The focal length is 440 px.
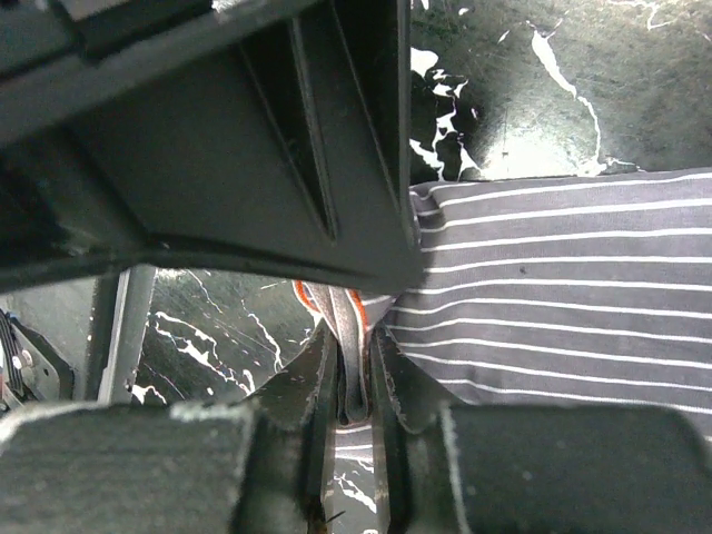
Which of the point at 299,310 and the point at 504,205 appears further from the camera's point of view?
the point at 299,310

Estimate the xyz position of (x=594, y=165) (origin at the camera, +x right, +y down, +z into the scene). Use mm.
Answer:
(63, -28, 115)

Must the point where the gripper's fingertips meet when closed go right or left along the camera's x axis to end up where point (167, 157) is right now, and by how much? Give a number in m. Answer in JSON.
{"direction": "left", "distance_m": 0.031}

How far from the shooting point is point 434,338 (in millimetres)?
144

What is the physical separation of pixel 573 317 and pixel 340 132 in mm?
83

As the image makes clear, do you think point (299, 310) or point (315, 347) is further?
point (299, 310)

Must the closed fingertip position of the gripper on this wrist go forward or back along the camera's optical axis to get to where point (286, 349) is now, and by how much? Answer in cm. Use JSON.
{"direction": "forward", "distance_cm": 3.9}

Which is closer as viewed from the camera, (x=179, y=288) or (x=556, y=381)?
(x=556, y=381)

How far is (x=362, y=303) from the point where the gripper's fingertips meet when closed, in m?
0.029

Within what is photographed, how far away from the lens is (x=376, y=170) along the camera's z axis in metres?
0.106

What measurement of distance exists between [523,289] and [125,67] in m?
0.111

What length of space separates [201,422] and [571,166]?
0.378 feet

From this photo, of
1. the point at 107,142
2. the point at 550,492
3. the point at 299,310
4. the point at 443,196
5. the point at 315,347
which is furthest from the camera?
the point at 299,310

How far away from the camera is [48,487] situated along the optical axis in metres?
0.030

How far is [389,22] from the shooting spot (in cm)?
7.7

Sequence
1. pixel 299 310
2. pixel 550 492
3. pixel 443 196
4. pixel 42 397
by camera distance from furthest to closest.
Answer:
pixel 42 397
pixel 299 310
pixel 443 196
pixel 550 492

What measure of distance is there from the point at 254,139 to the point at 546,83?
0.269ft

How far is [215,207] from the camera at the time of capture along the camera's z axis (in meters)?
0.081

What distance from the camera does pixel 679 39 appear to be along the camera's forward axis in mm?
101

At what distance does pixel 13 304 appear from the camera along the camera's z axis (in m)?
0.297

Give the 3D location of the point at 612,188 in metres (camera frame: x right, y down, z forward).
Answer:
(0.067, -0.022, 0.114)

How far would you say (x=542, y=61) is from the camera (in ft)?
0.379

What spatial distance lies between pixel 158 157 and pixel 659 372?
131 mm

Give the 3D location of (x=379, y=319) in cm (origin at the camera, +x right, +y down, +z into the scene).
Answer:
(0.6, 1.4, 13.0)

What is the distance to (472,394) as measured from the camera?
0.469 feet

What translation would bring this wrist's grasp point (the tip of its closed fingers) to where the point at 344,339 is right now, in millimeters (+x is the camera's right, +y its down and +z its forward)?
(-3, -1, -30)
